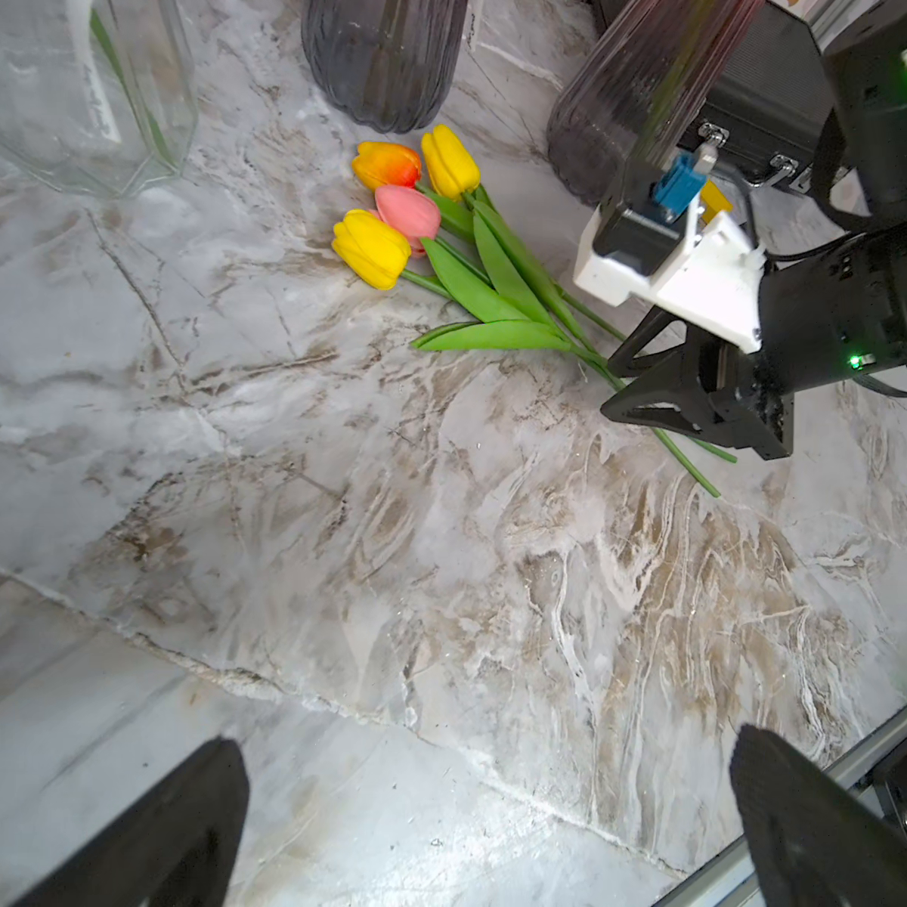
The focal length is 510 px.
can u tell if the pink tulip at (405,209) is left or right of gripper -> Left.
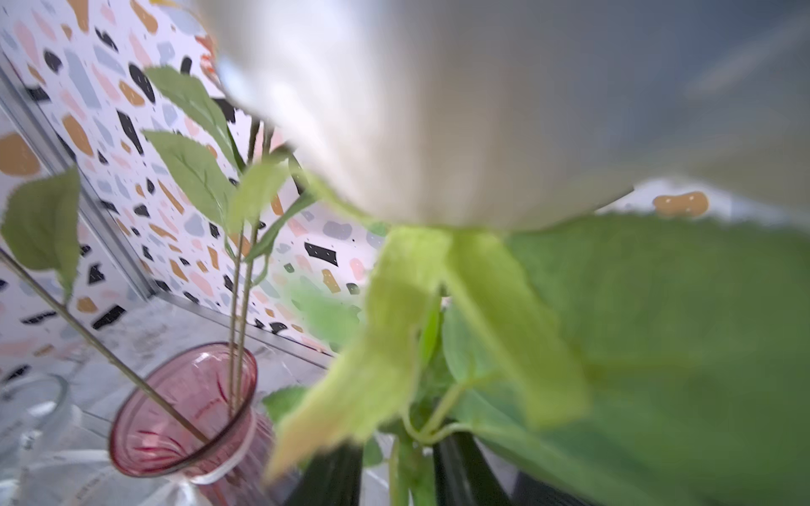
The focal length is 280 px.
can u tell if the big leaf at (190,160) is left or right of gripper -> Left.
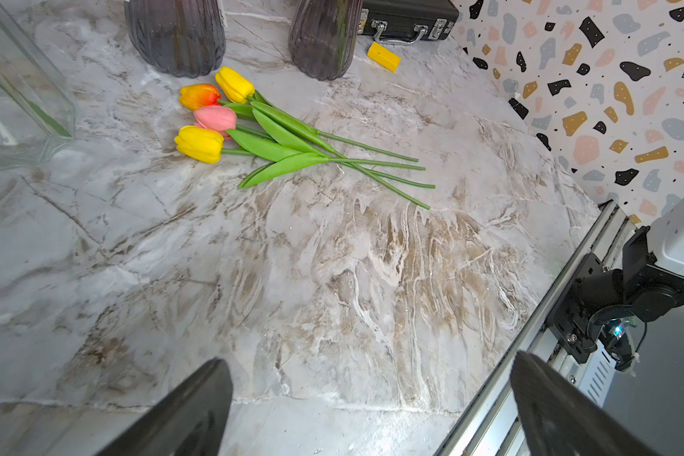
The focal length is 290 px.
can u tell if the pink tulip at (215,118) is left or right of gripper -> Left.
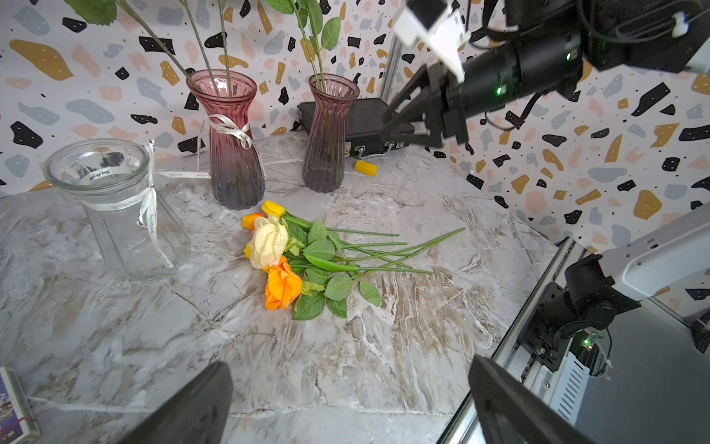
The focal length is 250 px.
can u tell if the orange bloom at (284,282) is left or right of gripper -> Left.
